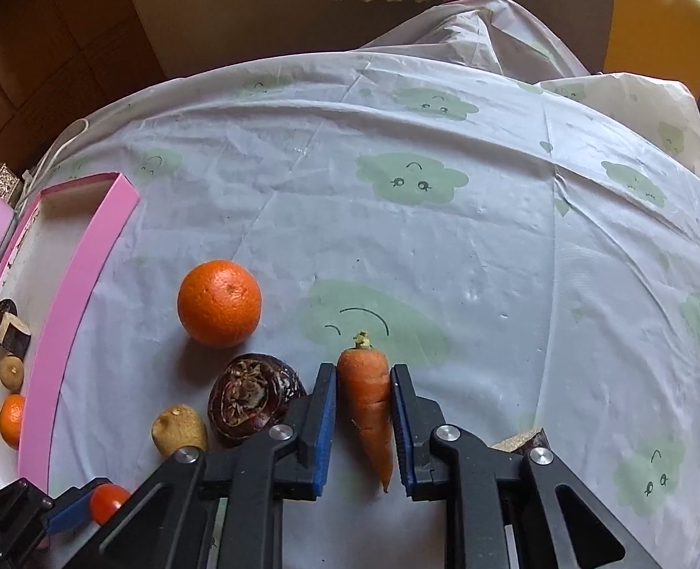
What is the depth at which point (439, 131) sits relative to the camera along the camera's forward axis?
0.191 metres

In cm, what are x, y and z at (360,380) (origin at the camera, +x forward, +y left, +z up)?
(10.7, -0.4, -3.4)

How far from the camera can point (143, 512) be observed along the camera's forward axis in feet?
0.143

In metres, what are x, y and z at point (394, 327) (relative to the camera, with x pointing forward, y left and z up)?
(0.135, -0.019, -0.019)

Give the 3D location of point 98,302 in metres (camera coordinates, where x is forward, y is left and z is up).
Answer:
(0.160, 0.172, -0.011)

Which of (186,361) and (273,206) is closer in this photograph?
(186,361)

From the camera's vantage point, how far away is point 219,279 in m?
0.120

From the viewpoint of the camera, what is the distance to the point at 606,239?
0.141m

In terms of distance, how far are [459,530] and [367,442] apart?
61 millimetres

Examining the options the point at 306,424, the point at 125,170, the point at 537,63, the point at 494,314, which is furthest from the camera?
the point at 537,63

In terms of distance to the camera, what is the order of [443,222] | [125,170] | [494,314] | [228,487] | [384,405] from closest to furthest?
[228,487], [384,405], [494,314], [443,222], [125,170]

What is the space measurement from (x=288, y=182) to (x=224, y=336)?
0.106 metres

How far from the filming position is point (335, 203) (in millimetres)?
171

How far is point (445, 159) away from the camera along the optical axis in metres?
0.178

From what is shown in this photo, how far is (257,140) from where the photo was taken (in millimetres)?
208

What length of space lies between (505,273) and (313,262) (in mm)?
96

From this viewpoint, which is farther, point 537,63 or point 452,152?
point 537,63

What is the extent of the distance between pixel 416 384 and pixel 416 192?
105 mm

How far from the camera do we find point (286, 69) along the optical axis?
0.812 ft

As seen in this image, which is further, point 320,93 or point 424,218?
point 320,93

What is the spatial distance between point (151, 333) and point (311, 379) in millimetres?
97

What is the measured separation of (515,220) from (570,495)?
14.2cm

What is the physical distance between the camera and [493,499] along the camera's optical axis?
0.051 metres
